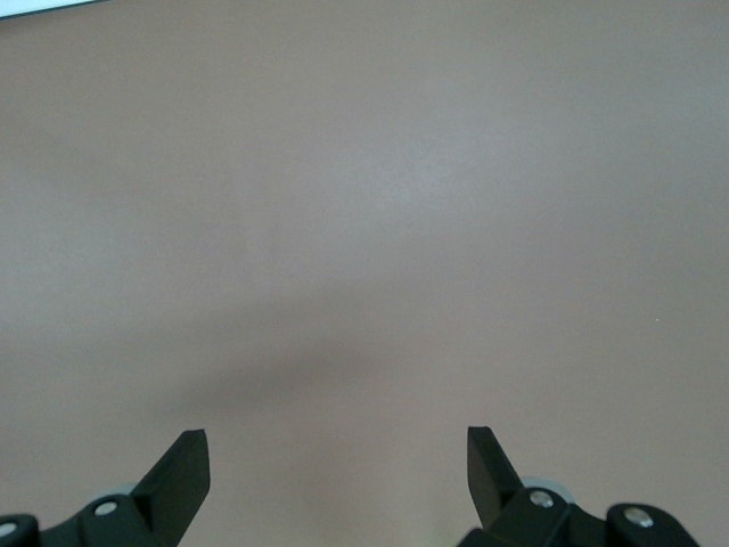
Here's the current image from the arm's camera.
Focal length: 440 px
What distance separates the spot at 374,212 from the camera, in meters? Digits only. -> 0.630
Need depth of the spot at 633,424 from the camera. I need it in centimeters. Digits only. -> 66.9
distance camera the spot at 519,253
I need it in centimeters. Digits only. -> 63.8
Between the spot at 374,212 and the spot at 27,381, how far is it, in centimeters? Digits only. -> 57.6
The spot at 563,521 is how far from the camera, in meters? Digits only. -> 0.098
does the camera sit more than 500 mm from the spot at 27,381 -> yep
